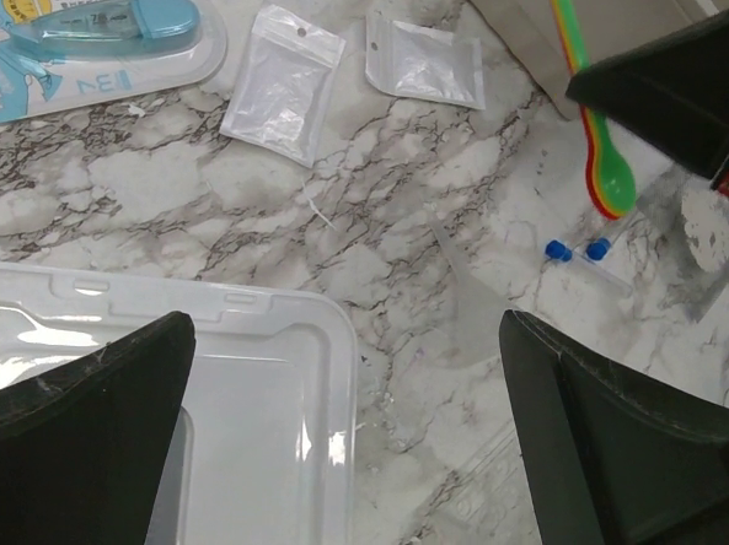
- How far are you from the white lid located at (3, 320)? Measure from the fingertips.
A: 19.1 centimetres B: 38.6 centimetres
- A
